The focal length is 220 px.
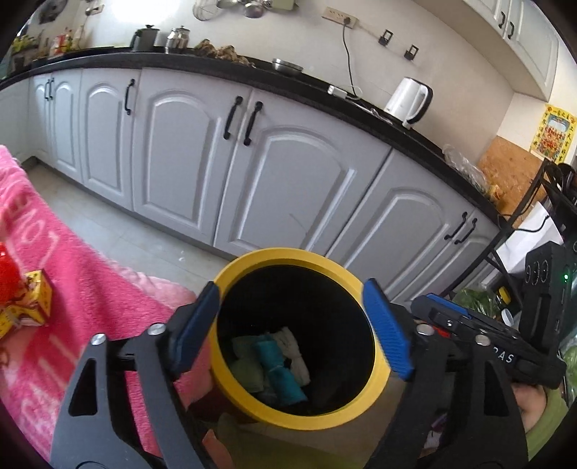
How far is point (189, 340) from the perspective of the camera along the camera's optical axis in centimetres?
7.6

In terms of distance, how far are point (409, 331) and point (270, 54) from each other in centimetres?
116.2

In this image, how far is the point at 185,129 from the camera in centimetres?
56.2

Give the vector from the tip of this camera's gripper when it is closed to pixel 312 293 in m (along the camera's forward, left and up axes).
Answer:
(0.256, -0.043, -0.080)

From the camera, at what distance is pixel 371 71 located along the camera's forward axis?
804 millimetres

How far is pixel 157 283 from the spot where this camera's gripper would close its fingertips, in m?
0.146

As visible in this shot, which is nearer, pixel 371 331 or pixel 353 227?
pixel 371 331

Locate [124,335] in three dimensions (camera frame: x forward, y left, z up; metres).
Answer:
(0.129, 0.134, -0.086)

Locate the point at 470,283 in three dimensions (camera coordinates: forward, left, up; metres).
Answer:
(0.728, -0.818, -0.244)

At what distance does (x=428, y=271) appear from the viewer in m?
0.748

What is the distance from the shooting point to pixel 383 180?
1.879 feet

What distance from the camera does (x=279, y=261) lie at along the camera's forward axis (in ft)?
1.135

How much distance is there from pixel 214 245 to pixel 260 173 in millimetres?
364

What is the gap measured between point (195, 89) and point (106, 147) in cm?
49.0

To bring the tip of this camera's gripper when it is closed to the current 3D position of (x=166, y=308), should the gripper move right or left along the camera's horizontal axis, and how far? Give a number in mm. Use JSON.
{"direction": "left", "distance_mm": 108}

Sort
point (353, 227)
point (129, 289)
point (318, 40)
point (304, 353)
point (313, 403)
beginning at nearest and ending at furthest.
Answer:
1. point (129, 289)
2. point (313, 403)
3. point (304, 353)
4. point (353, 227)
5. point (318, 40)

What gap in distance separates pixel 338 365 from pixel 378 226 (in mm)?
457

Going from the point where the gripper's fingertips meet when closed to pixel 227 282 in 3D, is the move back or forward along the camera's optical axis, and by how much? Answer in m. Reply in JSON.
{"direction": "forward", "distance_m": 0.145}

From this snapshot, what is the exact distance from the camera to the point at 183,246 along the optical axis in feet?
2.914

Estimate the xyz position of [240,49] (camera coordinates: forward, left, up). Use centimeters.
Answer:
(81.1, 23.7, 88.3)

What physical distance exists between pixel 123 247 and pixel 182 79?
0.704 m

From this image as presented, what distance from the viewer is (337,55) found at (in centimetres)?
78.7

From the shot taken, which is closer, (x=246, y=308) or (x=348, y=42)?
(x=246, y=308)

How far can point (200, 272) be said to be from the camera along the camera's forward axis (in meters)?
0.841

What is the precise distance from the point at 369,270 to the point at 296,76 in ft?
2.800

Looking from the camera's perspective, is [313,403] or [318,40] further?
[318,40]

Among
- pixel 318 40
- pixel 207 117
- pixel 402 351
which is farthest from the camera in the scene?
pixel 318 40
